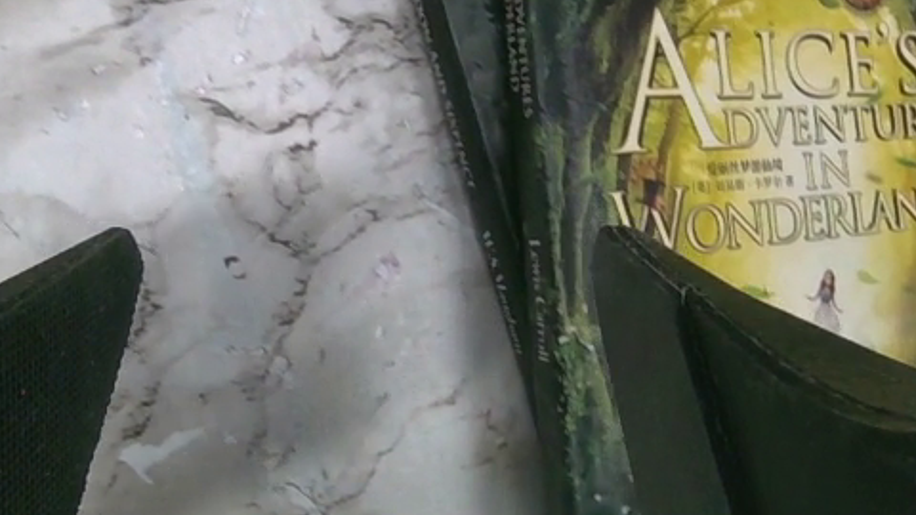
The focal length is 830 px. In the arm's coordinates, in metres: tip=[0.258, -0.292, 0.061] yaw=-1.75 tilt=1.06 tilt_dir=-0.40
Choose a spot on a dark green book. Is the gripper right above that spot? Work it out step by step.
Dark green book: at (743, 25)
Where the gripper would land: (293, 248)
Gap right in the picture ~ 0.109 m
Gap up in the picture ~ 0.056 m
Picture right, in the arm's axes = (cos(yaw), sin(yaw)) = (cos(-1.75), sin(-1.75)) = (-0.178, -0.984)
Picture up, in the arm's axes = (-sin(yaw), cos(yaw)) = (0.984, -0.178)
Move = gap right * picture right + gap up * picture up = 0.109 * (-0.178, -0.984) + 0.056 * (0.984, -0.178) = (0.036, -0.117) m
Goal = tip + move = (0.258, -0.292) + (0.036, -0.117) = (0.294, -0.409) m
Distance to move = sqrt(0.036**2 + (-0.117)**2) = 0.122 m
Lined up (within 0.02 m)? 0.122 >= 0.02, so no
